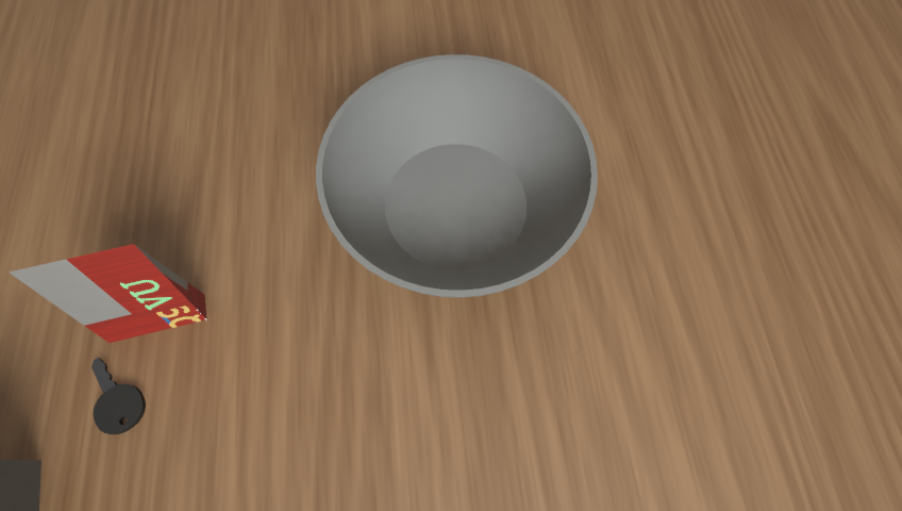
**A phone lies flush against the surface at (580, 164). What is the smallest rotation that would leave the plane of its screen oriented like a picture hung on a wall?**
22 degrees

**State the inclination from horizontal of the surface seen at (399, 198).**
0 degrees

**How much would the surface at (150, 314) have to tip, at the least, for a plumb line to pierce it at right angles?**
78 degrees

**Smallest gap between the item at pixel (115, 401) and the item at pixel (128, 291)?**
0.9 cm

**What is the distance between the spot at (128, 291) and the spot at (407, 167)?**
16.2 cm

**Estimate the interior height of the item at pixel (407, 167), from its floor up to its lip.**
4.4 cm

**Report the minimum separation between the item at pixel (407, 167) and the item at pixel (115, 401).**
13.2 cm

